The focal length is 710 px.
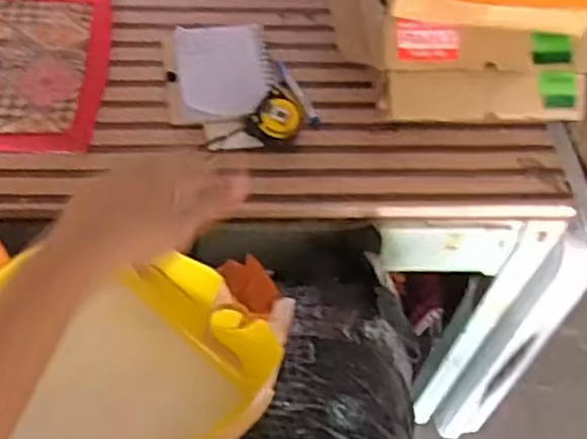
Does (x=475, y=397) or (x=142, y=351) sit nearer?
(x=142, y=351)

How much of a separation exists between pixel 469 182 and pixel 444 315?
435 millimetres

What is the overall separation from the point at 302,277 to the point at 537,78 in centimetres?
39.4

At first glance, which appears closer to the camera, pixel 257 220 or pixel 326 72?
pixel 257 220

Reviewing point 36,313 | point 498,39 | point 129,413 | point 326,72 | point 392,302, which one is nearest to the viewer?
point 36,313

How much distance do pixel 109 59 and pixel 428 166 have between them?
18.31 inches

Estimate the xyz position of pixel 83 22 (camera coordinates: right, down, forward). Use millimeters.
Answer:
(-309, -290, 1035)

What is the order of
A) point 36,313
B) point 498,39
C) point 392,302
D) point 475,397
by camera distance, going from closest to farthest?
1. point 36,313
2. point 392,302
3. point 498,39
4. point 475,397

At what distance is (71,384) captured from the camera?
0.60 m

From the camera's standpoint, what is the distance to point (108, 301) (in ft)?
2.04

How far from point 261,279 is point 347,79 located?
0.39m

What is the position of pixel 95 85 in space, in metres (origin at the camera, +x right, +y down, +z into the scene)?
(-0.270, -0.183, 0.958)

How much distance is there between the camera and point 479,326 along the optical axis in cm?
115.2

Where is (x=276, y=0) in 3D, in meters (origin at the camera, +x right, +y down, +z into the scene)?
(-0.026, -0.331, 1.088)

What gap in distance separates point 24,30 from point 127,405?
631 millimetres

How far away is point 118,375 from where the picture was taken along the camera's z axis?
62.6 cm

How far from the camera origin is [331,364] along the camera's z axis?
733 millimetres

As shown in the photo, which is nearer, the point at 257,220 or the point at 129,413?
the point at 129,413

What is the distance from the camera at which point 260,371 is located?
1.968ft

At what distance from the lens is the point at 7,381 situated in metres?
0.37

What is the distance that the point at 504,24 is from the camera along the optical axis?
0.87 meters

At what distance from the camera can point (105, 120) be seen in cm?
92.8

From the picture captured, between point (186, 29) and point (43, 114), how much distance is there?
0.26 m
